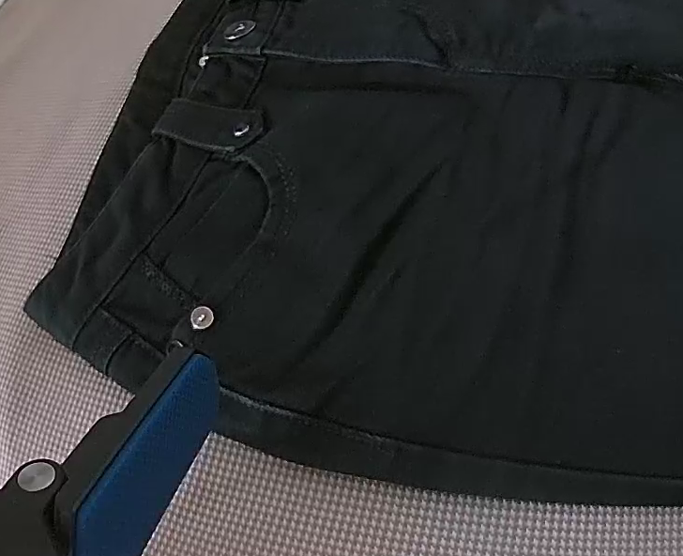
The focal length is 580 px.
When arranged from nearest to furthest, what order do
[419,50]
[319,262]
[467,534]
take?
[467,534]
[319,262]
[419,50]

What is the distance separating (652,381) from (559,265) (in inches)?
2.39

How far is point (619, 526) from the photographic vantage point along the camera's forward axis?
17.7 centimetres

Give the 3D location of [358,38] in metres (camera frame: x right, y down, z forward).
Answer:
(0.006, -0.123, 0.283)

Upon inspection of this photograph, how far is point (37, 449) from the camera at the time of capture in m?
0.236

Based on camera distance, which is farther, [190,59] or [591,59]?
[190,59]

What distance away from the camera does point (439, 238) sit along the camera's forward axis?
235 mm

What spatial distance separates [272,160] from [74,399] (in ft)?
0.478

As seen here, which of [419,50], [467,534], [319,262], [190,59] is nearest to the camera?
[467,534]

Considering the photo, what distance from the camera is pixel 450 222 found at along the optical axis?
23.8 centimetres

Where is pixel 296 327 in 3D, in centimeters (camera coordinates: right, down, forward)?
(-1.8, 1.9, 22.8)

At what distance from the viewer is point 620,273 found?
0.703 ft

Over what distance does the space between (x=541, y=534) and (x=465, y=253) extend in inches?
4.53

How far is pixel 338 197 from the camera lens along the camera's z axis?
251 mm

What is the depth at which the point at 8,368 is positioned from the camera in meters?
0.258

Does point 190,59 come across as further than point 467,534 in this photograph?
Yes

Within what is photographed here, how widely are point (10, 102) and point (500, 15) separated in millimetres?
333

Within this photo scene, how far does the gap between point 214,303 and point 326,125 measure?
0.328ft

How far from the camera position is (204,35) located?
12.32 inches

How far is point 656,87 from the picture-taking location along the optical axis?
247mm

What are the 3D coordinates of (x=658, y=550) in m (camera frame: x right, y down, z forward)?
(0.106, 0.104, 0.170)

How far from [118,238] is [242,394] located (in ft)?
0.321

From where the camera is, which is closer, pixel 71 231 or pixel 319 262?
pixel 319 262
